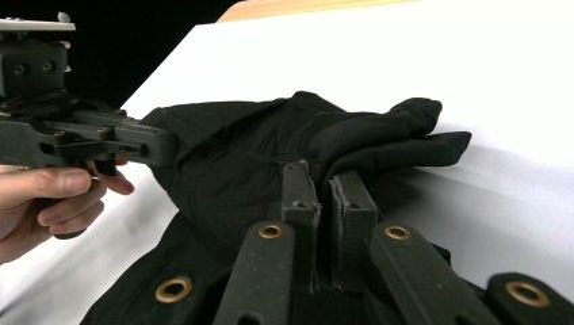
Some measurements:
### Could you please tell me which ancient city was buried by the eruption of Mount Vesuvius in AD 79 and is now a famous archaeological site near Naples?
Pompeii was buried by that eruption.

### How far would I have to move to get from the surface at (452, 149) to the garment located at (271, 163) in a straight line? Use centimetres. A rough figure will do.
9 centimetres

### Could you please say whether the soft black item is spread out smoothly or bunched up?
It is bunched up and wrinkled.

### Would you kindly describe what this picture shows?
A dark gripper reaches toward black fabric on a white surface, while a person's hand at the left holds another dark gripper device.

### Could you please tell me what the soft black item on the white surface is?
It is a piece of black fabric that looks like a garment.

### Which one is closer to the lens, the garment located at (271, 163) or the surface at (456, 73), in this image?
The garment located at (271, 163)

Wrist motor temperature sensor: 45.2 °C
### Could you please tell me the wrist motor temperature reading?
45.2 °C

